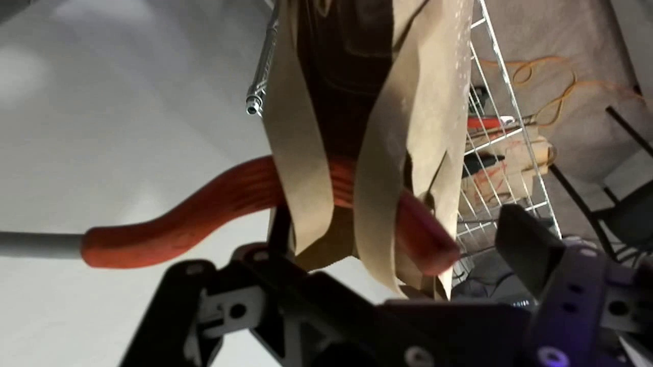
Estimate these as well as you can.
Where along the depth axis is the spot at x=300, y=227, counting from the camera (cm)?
Somewhere near 13.4 centimeters.
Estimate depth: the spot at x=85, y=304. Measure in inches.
Roughly 16.7 inches.
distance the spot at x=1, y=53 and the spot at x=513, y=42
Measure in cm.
approx 173.6 centimeters
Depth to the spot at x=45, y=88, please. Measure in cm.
The depth is 49.5 centimeters.
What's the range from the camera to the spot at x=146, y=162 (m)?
Somewhere near 0.587 meters.
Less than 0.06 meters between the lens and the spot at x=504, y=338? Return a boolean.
false
